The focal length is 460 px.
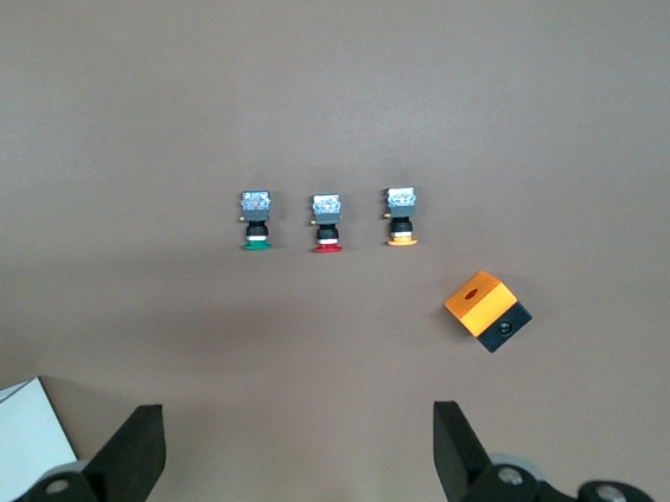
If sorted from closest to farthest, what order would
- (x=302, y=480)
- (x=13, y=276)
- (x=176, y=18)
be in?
(x=176, y=18)
(x=13, y=276)
(x=302, y=480)

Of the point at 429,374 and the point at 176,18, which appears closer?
the point at 176,18

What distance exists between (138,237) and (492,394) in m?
0.56

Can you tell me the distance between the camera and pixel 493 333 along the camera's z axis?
587 millimetres

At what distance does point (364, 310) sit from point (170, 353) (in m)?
0.28

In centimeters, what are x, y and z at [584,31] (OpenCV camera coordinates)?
(32.8, -29.0, 59.9)

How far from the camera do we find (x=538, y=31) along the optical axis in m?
0.60

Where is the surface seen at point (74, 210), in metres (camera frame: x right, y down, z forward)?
(-0.352, -0.055, 0.609)

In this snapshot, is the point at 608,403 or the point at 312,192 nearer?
the point at 312,192

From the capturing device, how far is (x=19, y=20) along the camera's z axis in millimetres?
565

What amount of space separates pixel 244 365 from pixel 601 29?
666 mm

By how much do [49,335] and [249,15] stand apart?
0.52 meters

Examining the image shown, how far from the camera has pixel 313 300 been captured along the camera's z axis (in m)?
0.65

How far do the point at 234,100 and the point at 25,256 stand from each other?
0.36 meters

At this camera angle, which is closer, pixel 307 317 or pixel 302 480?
pixel 307 317

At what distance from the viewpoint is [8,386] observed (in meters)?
0.65

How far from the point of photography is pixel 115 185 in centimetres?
60.6

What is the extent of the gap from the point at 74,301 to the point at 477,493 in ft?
2.16

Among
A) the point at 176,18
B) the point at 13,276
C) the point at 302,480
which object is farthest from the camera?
the point at 302,480

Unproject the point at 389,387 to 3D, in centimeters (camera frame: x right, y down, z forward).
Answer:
(7.9, 20.0, 67.5)

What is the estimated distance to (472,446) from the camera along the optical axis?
0.12 meters

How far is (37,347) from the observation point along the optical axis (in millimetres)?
638

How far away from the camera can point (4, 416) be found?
55.8 cm
